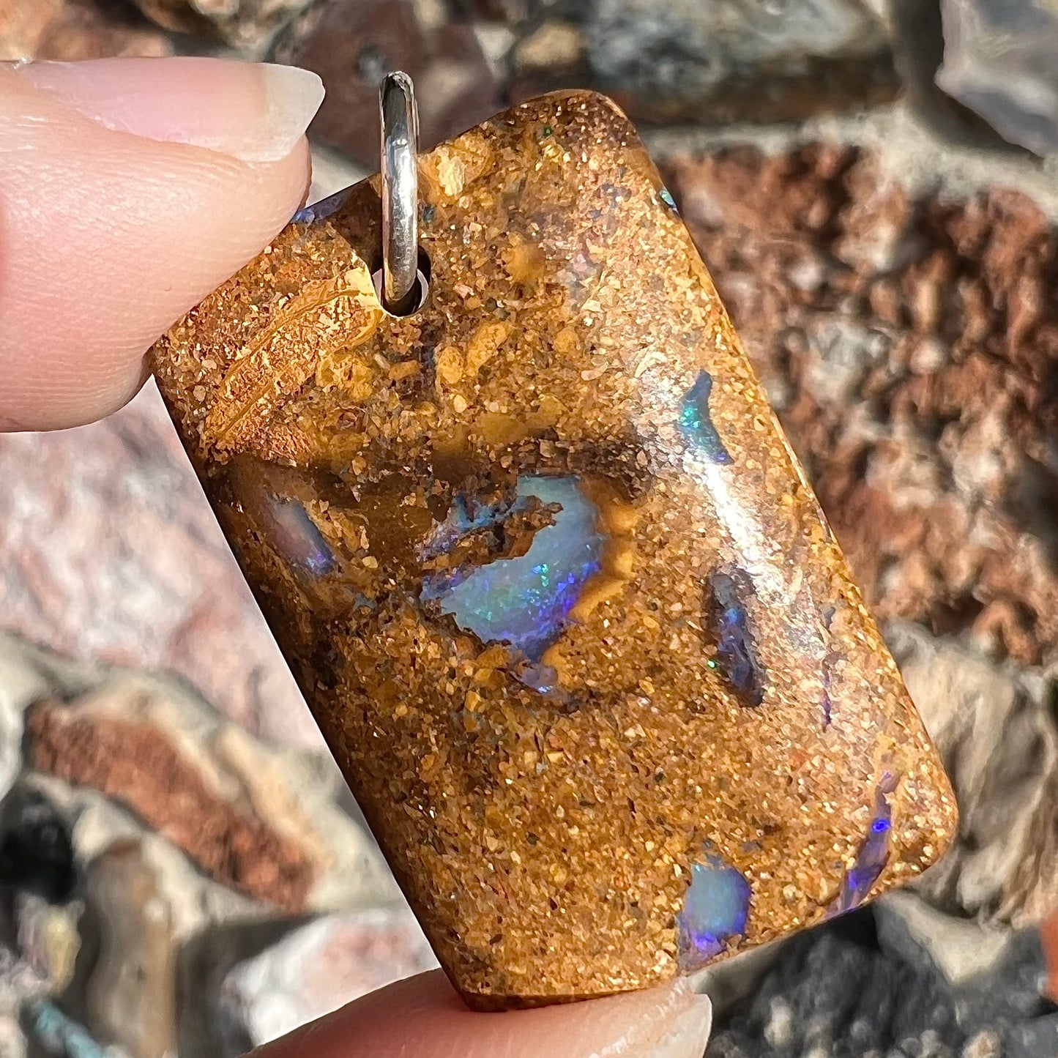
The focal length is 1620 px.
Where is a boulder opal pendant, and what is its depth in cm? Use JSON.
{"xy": [553, 575], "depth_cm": 6.5}
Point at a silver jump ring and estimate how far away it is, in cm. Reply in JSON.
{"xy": [400, 190], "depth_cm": 6.4}
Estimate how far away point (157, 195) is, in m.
0.07
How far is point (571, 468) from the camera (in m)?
0.06
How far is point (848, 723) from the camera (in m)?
0.06
